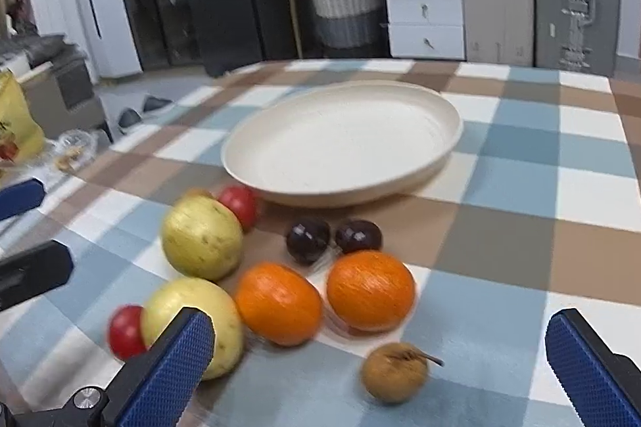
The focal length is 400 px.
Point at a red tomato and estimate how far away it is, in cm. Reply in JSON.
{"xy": [238, 198], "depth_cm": 28.6}
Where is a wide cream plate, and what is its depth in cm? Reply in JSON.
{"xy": [336, 145], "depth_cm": 39.0}
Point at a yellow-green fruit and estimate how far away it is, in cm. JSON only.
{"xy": [202, 237], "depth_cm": 23.2}
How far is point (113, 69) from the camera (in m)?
3.041
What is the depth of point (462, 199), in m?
0.304
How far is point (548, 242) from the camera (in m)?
0.256
